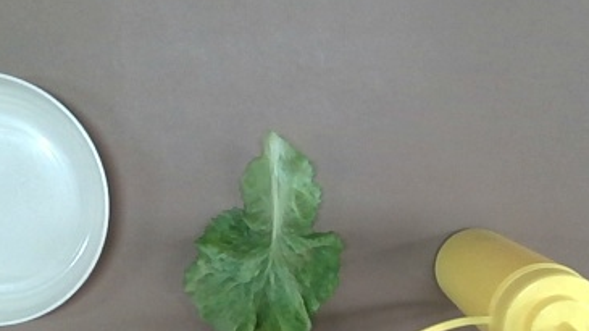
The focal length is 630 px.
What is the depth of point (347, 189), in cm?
50.0
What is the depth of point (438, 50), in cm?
48.0
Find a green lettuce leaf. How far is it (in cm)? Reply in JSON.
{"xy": [267, 249], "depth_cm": 49.1}
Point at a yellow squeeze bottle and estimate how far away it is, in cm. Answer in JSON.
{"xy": [525, 305], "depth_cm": 34.3}
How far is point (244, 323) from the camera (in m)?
0.50
